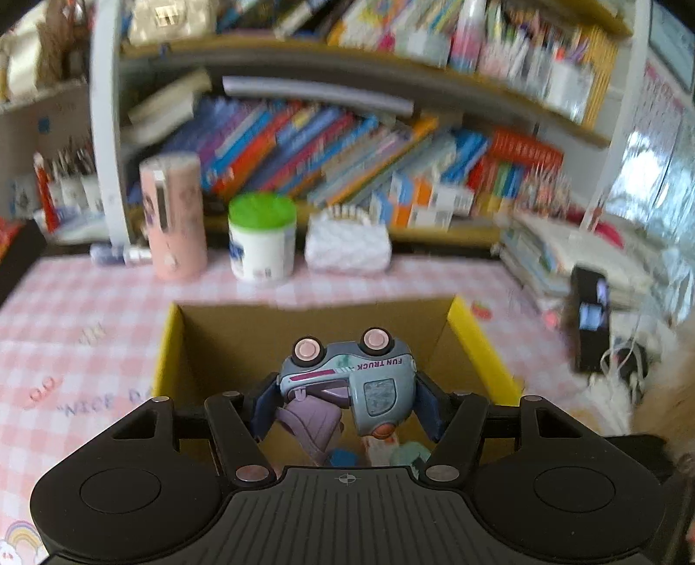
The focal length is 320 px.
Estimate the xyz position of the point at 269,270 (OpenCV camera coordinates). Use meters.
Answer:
(-0.104, -0.040, 0.419)

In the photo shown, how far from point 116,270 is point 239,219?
0.231 metres

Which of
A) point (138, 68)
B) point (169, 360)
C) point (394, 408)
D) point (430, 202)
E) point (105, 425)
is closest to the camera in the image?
point (394, 408)

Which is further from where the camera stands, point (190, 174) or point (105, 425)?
point (190, 174)

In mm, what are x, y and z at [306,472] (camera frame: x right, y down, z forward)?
(-9, 36, 60)

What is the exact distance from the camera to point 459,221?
60.5 centimetres

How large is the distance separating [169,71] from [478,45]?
0.514 metres

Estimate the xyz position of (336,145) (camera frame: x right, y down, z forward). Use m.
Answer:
(-0.021, -0.259, 0.500)

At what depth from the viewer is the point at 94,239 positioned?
0.472 m

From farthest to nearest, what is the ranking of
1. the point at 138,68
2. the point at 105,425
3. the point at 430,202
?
the point at 430,202
the point at 138,68
the point at 105,425

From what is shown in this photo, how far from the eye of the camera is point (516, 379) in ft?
1.204

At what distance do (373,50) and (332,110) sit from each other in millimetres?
130

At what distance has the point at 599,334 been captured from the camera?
371mm

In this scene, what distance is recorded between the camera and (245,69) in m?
0.402

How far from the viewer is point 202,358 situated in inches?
10.00

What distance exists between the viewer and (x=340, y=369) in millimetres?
124

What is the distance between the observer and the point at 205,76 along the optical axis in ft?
1.240

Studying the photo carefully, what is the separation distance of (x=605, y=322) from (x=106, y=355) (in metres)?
0.673

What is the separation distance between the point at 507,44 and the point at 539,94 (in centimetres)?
10.6

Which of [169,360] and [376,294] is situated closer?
[169,360]

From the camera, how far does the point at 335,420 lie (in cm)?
12.0

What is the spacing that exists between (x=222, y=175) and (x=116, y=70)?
0.869 ft

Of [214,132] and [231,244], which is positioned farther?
[214,132]
